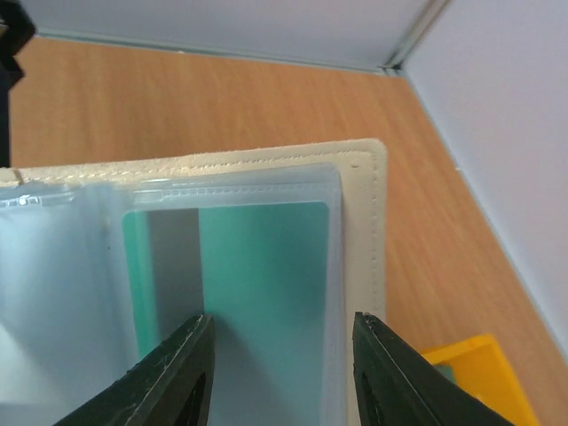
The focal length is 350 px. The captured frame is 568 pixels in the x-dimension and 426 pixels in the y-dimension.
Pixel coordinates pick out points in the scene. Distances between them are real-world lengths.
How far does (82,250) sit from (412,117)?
62.4 centimetres

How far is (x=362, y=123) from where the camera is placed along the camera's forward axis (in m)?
0.559

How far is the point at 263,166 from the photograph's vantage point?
0.090m

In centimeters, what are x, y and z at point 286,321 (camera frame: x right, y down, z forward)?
(0.1, 3.1, 9.6)

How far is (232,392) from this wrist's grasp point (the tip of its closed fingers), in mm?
24

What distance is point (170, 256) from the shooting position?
9.1 cm

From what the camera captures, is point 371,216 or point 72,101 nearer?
point 371,216

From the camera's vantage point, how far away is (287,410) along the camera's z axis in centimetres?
10.1

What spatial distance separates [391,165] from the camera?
21.02 inches

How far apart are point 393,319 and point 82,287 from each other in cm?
37.2

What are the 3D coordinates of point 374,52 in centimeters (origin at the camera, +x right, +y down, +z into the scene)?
(18.9, -32.0, 70.3)

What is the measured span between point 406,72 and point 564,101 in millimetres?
312

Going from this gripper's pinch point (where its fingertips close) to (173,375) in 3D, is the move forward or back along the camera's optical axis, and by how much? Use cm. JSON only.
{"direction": "back", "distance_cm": 3.0}

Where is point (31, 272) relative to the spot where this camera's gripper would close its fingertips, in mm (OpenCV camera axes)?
(-70, -17, 0)

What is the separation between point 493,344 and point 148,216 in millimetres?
362

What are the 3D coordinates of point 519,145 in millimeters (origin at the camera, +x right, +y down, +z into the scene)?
(358, -98, 519)

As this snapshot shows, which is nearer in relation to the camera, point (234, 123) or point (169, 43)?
point (234, 123)

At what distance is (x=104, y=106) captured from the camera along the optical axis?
1.344ft

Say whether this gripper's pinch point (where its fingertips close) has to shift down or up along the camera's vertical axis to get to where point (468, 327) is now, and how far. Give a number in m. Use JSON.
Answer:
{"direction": "down", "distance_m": 0.113}

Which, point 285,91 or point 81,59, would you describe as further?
point 285,91

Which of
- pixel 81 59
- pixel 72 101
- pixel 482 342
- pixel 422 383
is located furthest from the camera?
pixel 81 59

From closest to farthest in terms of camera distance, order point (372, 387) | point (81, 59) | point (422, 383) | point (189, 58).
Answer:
point (422, 383) < point (372, 387) < point (81, 59) < point (189, 58)

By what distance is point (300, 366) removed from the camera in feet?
0.324

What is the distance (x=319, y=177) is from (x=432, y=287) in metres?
0.412

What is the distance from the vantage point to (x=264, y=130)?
47.8 centimetres

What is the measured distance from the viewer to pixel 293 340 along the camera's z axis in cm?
9.7

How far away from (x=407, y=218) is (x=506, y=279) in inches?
6.73
